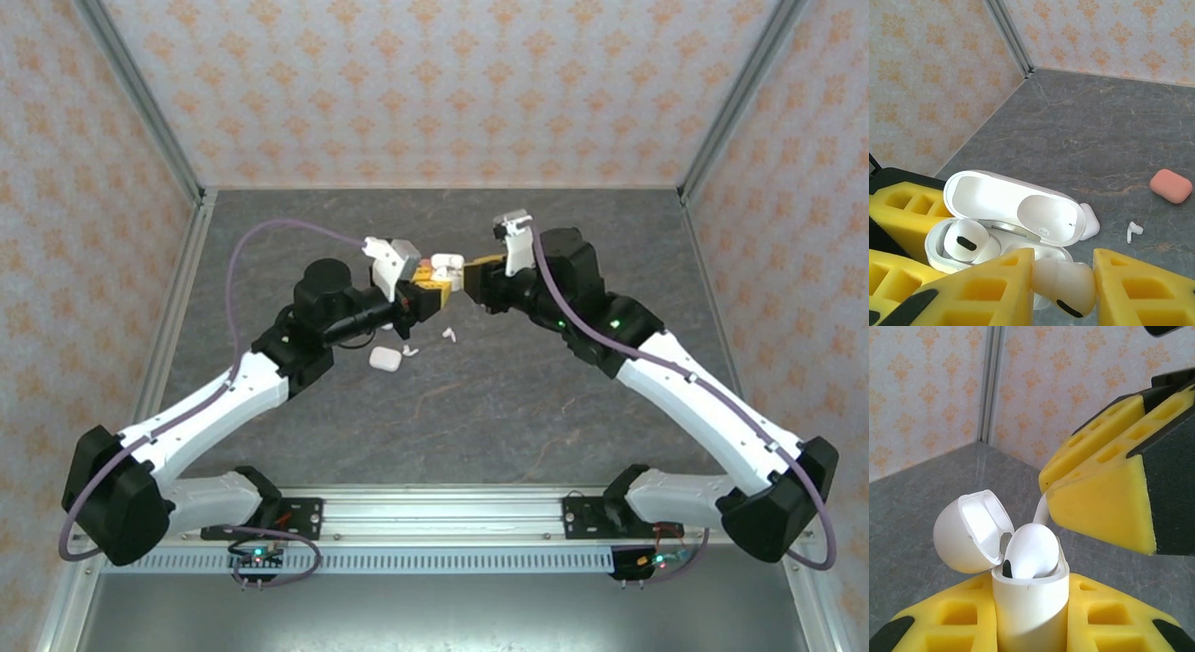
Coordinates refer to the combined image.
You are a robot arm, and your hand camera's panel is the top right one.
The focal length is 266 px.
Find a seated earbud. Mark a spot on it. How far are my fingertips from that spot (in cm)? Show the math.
Where the fingertips would meet: pixel (1065, 260), depth ≈ 9.3 cm
Seated earbud: pixel (963, 241), depth ≈ 9.9 cm
Ahead = object depth − fingertip depth = 9.9 − 9.3 = 0.6 cm
Right of the fingertips ≈ -3.8 cm
Down from the fingertips ≈ -0.5 cm
Total distance = √(ahead² + right² + down²) = √(0.6² + (-3.8)² + (-0.5)²) = 3.9 cm
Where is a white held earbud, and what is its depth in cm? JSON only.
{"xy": [1060, 284], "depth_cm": 8.4}
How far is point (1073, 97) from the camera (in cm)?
66.7
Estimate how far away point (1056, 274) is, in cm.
8.5
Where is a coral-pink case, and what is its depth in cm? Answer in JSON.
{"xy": [1171, 185], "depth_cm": 41.1}
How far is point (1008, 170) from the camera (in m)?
0.584
